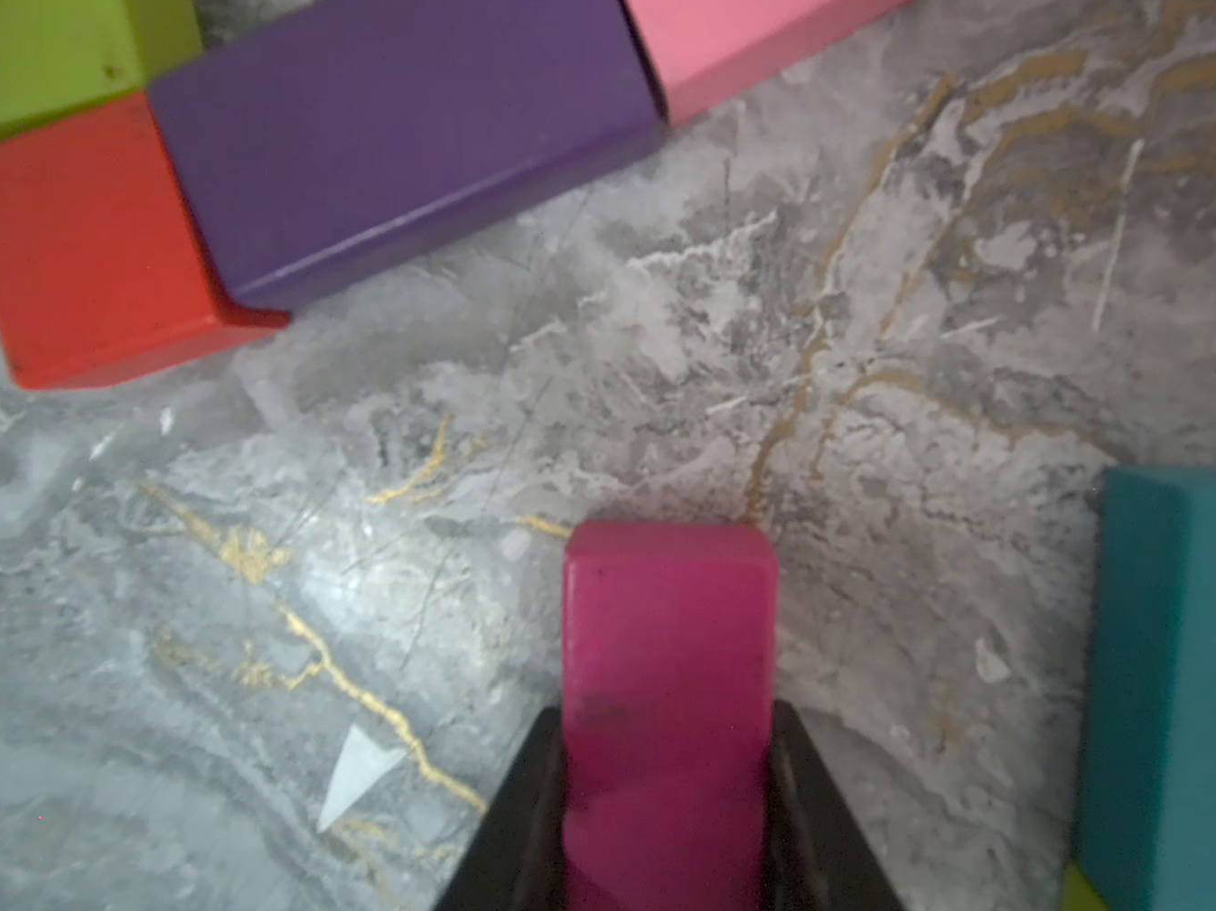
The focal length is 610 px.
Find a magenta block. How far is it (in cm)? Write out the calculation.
Location: (670, 591)
Opposite edges: (563, 734), (768, 739)
Span in the image = √((768 - 563)² + (739 - 734)²) = 205 px
Actual span ≈ 2.7 cm
Depth = focal length · actual span / span in the image = 610 · 2.7 / 205 = 8.0 cm
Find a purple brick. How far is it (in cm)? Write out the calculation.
Location: (447, 95)
Opposite edges: (190, 203), (623, 13)
Span in the image = √((623 - 190)² + (203 - 13)²) = 473 px
Actual span ≈ 6.0 cm
Depth = focal length · actual span / span in the image = 610 · 6.0 / 473 = 7.7 cm
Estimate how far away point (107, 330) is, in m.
0.080
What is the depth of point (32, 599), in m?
0.099
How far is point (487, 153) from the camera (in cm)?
7.7
